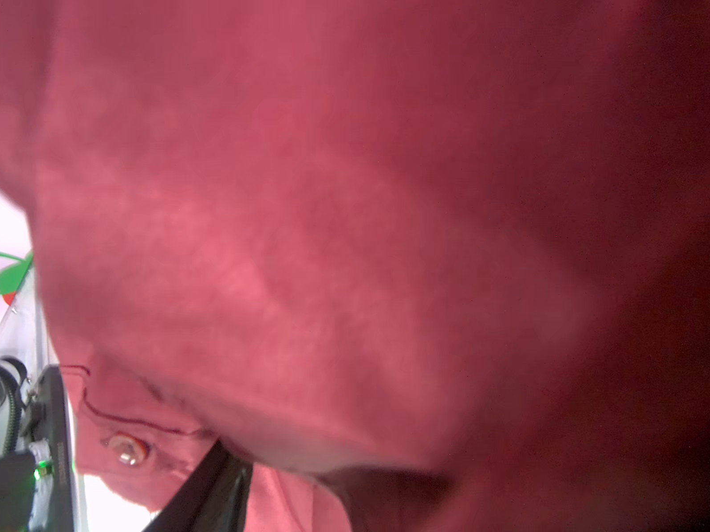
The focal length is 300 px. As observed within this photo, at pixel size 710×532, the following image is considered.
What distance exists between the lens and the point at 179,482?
0.272 ft

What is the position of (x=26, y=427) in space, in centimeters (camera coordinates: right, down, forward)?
(-29.8, 13.8, 24.7)

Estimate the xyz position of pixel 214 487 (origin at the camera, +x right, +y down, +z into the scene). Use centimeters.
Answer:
(-3.1, 4.5, 6.3)

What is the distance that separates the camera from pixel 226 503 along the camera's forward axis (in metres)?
0.070

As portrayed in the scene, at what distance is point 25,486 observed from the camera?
8.14 inches

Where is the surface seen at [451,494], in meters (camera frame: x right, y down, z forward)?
(0.020, 0.045, 0.066)

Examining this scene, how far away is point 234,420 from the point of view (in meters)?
0.067

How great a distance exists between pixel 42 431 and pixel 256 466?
0.291 metres

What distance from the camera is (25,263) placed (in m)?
0.396

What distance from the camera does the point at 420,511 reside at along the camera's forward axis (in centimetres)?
7.0

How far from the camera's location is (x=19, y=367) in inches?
10.89

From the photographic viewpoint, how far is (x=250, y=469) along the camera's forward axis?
3.35 inches

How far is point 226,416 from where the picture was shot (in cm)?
6.7
